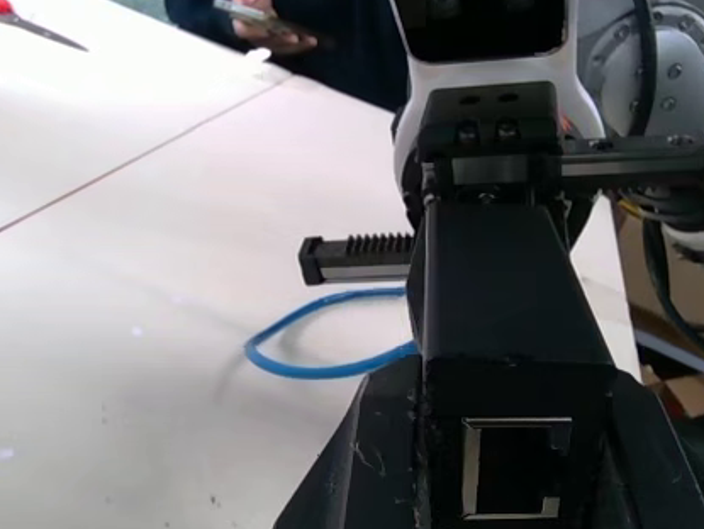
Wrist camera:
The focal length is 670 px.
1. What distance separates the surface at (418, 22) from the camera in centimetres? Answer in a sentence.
Looking through the camera, the surface at (418, 22) is about 16.2 cm away.
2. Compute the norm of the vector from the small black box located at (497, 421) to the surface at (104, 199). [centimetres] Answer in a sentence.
A string stretched from the small black box located at (497, 421) to the surface at (104, 199) would measure 38.9 cm.
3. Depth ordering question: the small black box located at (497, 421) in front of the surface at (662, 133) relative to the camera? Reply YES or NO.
YES.
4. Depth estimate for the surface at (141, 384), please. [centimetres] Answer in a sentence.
The surface at (141, 384) appears at a camera distance of 30.1 cm.
